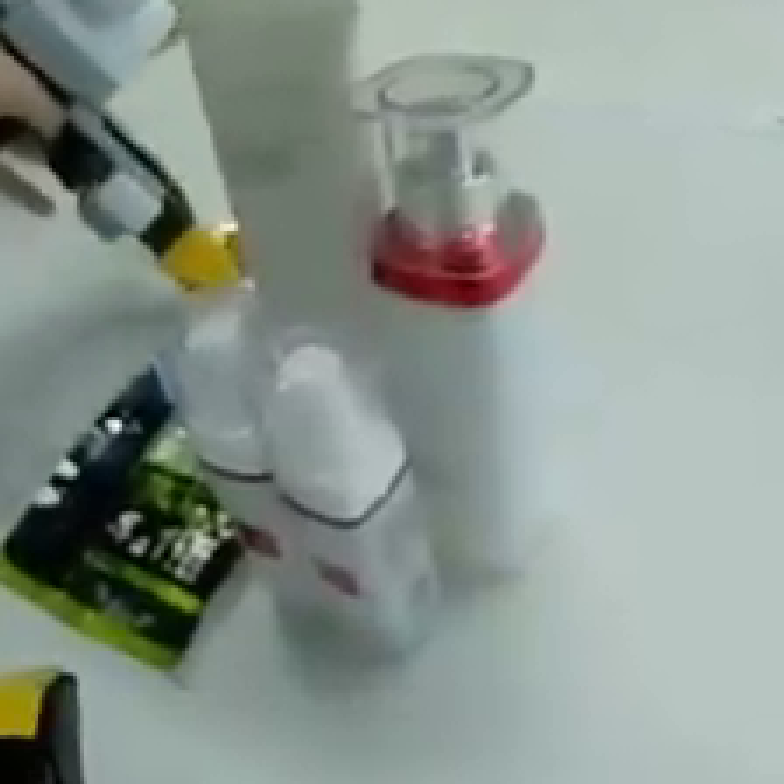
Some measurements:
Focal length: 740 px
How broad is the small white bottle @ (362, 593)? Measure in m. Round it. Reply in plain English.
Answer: The small white bottle @ (362, 593): about 0.03 m.
